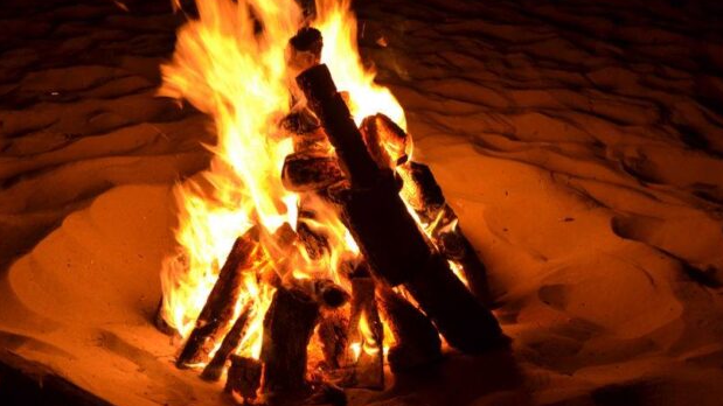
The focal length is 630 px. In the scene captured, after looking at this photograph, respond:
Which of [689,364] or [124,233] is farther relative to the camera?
[124,233]

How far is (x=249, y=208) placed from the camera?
2.97 metres

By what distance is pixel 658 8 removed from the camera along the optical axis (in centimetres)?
663

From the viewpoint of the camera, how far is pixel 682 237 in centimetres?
328

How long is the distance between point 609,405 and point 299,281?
1244mm

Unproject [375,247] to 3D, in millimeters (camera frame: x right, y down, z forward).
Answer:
(54, 175, 2464)

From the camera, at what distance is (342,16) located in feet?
10.9

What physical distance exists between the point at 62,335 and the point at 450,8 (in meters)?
5.34

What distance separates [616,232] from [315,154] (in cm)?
168

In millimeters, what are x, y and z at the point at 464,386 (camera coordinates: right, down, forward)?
(391, 701, 2416)

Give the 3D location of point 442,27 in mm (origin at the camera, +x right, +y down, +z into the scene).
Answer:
(776, -1698, 6204)

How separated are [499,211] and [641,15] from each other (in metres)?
3.97

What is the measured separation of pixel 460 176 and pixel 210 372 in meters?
2.03

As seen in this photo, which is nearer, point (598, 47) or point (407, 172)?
point (407, 172)

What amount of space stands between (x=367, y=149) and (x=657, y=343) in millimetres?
1404

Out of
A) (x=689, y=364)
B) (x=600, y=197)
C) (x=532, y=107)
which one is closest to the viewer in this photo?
(x=689, y=364)

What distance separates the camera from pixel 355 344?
255 centimetres

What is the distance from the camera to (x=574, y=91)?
16.5 ft

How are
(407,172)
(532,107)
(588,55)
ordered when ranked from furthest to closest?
(588,55) > (532,107) > (407,172)

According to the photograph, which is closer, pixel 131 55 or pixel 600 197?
pixel 600 197

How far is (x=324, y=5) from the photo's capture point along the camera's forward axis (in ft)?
11.1

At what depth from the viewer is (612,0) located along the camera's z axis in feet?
22.5

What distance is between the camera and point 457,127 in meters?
4.46
